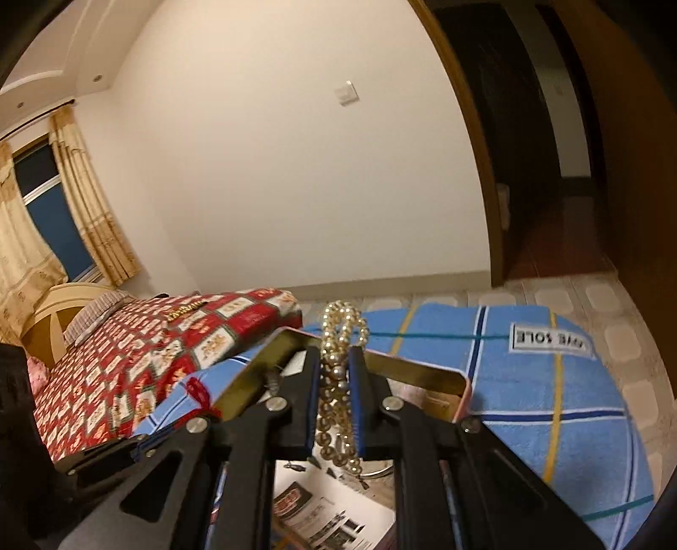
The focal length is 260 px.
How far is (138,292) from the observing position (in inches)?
73.42

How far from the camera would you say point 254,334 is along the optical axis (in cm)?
46.7

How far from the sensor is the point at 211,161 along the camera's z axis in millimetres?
1362

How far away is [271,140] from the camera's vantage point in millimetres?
1157

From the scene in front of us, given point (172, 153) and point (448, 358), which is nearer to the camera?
point (448, 358)

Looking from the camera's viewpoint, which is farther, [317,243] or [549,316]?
[317,243]

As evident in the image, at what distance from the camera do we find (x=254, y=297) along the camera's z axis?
61.1 cm

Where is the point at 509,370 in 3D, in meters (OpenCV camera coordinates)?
(0.146, 0.067, 0.168)

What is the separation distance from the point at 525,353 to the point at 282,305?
1.544 feet

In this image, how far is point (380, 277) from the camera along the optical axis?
1.420m

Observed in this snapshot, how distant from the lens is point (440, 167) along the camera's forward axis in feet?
3.096

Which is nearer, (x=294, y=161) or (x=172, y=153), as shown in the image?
(x=294, y=161)

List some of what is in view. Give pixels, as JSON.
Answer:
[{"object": "pearl strand", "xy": [338, 380]}]

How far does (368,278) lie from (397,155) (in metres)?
0.702

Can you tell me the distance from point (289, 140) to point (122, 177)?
1682 mm

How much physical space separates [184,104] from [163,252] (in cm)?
132.4

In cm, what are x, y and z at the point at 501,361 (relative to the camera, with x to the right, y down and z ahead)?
(14.3, 6.1, 17.8)

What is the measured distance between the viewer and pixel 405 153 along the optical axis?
0.971 metres
